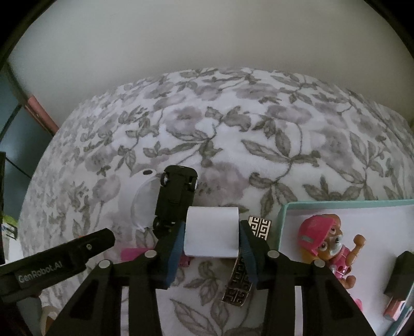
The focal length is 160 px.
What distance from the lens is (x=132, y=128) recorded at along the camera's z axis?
0.251 metres

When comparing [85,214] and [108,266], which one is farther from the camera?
[85,214]

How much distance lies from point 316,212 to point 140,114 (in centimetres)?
31.8

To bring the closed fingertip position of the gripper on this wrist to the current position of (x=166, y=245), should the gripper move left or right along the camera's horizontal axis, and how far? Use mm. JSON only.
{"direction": "left", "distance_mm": 26}

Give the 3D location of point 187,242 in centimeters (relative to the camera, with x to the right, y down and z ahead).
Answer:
(-1.7, 4.7, 11.5)

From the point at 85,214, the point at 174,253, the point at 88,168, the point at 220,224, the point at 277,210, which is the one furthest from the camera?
the point at 88,168

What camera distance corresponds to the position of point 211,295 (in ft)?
0.391

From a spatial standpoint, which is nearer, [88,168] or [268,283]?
[268,283]

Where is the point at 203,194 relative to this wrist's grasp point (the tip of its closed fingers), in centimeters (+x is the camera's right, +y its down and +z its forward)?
(-0.8, -2.3, 3.6)

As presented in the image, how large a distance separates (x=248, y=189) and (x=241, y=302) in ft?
0.351

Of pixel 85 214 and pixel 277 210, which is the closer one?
pixel 277 210

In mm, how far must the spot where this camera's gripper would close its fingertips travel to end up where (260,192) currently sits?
60

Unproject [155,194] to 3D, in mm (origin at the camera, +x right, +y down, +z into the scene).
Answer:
(-56, 13, 156)

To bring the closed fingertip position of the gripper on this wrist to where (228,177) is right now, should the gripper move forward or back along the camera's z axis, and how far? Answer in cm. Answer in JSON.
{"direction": "forward", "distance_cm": 3.8}

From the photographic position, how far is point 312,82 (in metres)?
0.221

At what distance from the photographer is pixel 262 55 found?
0.263 metres

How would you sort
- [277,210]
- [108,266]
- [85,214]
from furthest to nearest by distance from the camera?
[85,214]
[277,210]
[108,266]

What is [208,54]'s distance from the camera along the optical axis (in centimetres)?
29.8

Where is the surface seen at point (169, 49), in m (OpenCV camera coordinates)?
(-0.105, -0.350, 0.300)

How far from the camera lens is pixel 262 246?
0.278 ft

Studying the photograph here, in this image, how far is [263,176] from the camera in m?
0.160

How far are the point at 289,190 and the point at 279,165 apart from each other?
0.097 feet

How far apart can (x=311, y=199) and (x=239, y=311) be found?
0.422ft

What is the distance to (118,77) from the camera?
394 mm

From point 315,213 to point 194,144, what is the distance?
0.517 feet

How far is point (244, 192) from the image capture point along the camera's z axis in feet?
0.515

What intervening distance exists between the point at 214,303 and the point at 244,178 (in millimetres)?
129
